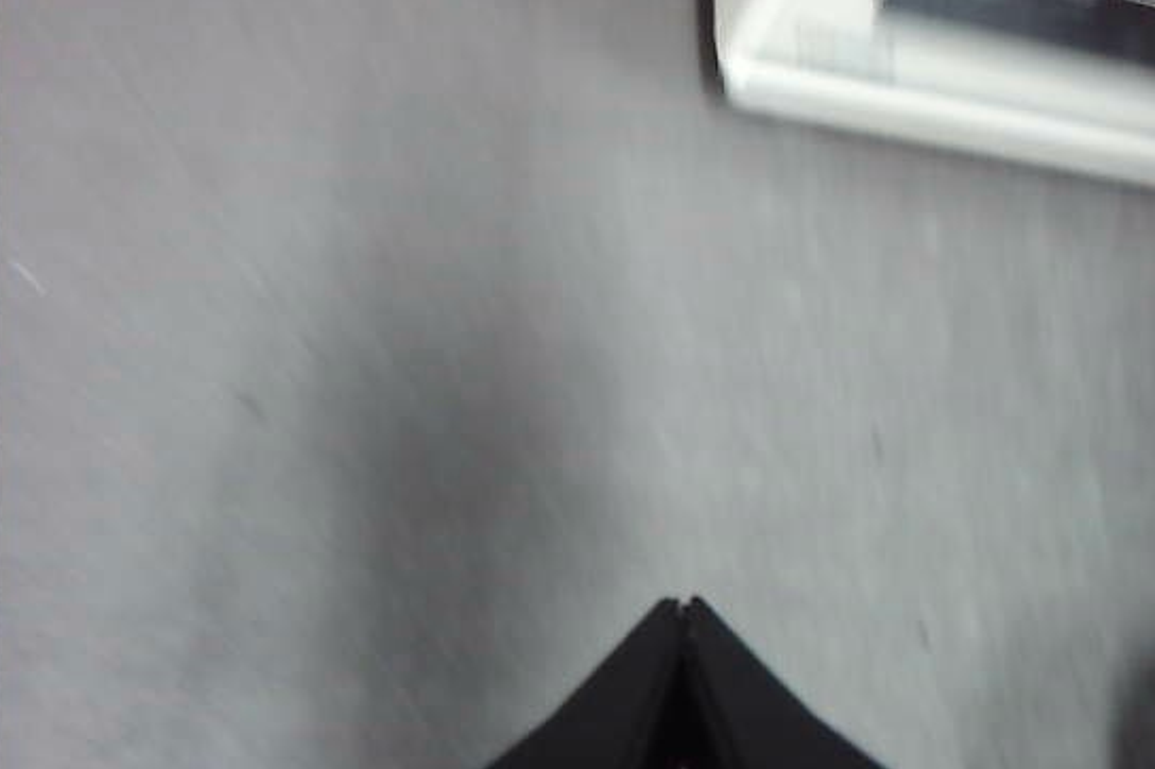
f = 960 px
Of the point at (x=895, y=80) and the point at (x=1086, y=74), the point at (x=895, y=80) is lower.
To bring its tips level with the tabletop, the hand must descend 187 mm.
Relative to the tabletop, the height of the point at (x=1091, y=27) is 85 mm.
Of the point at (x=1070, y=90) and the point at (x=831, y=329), the point at (x=1070, y=90) is higher.
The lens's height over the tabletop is 308 mm.
